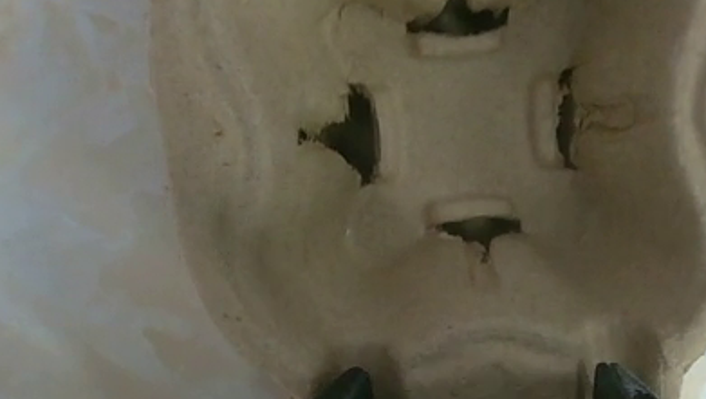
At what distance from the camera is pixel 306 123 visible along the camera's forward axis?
0.159 meters

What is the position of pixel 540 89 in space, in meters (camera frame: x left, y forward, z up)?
(-0.042, 0.172, 0.024)

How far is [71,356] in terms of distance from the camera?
0.714 ft

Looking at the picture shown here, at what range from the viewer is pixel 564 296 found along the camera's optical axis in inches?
5.95

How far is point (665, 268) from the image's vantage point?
14.0 cm

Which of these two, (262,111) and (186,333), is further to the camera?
(186,333)

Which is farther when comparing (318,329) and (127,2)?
(127,2)

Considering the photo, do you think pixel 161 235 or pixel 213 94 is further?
pixel 161 235

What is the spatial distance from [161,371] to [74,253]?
0.039 metres

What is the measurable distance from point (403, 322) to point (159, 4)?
70 millimetres

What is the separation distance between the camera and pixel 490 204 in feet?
0.564

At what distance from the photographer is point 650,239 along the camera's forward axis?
14.5cm

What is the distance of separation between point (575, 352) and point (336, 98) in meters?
0.073

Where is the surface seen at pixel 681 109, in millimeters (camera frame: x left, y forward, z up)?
(-57, 132, 16)

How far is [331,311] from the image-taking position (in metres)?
0.155

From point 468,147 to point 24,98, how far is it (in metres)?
0.114

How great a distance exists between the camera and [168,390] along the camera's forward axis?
0.224 meters

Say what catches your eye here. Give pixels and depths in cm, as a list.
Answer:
- two-cup pulp carrier (463, 121): 17.6 cm
